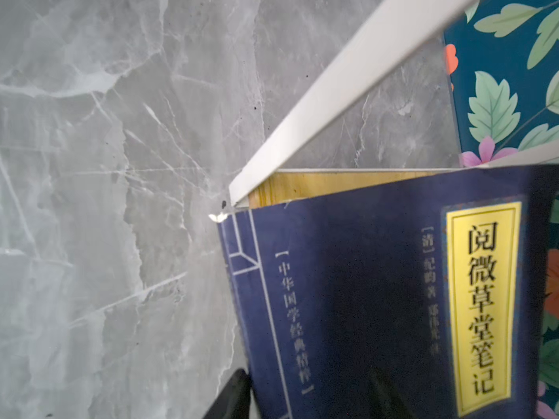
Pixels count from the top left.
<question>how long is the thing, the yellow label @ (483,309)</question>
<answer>8.9cm</answer>
